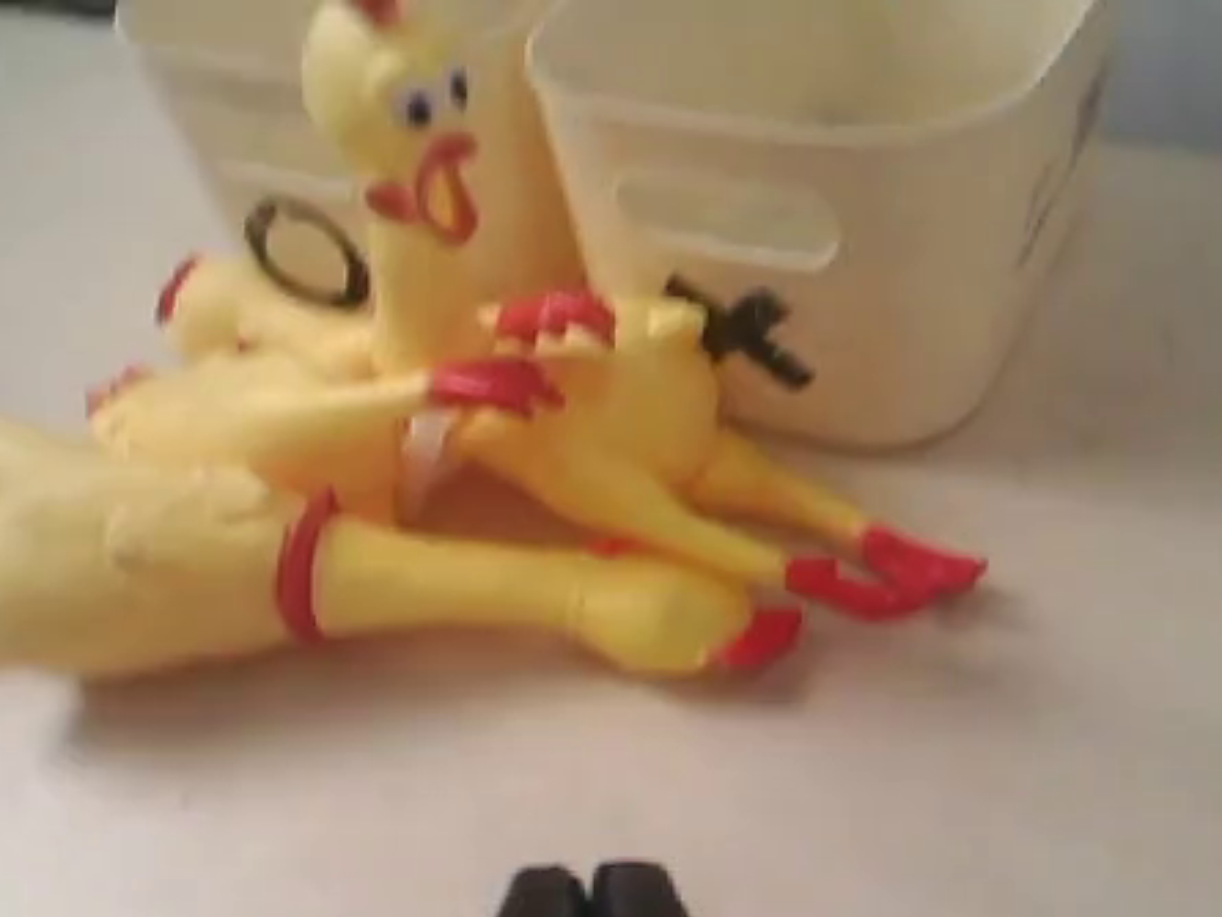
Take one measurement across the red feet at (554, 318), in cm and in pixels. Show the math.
Actual span ≈ 3.8 cm
Edges: (498, 318), (613, 318)
Span in pixels = 613 − 498 = 115 px
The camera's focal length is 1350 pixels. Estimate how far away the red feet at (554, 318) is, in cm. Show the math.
Depth = focal length × actual span ÷ span in pixels = 1350 × 3.8 ÷ 115 = 44.6 cm
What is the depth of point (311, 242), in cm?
55.0
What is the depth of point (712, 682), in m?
0.451
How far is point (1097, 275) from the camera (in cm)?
57.0
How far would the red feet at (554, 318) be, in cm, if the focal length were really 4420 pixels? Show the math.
Depth = focal length × actual span ÷ span in pixels = 4420 × 3.8 ÷ 115 = 146.1 cm
